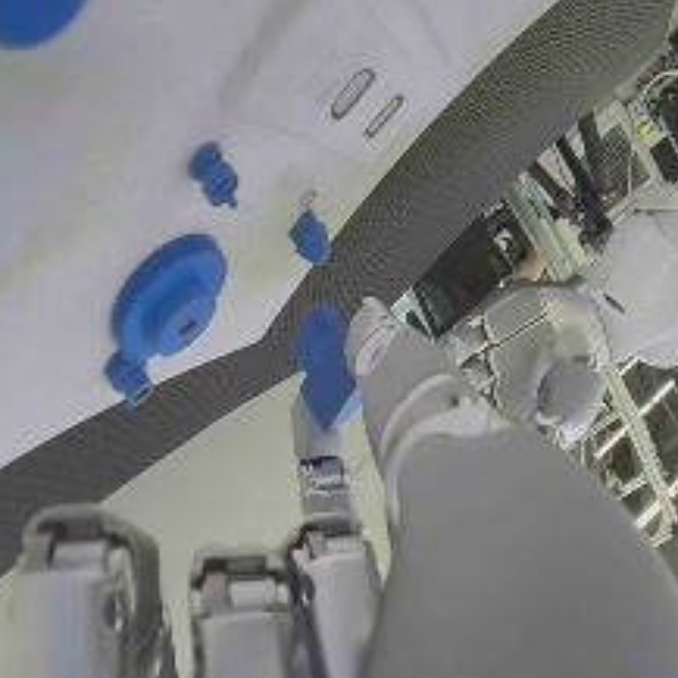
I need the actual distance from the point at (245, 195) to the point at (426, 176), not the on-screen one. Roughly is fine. About 216 millimetres apart.
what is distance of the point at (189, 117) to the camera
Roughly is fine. About 144 millimetres from the camera.
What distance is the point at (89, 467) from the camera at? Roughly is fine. The point at (89, 467) sits about 293 millimetres away.
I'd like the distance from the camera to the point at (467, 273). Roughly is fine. Looks like 1998 millimetres.
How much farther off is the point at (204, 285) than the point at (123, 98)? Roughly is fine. Close to 92 millimetres.
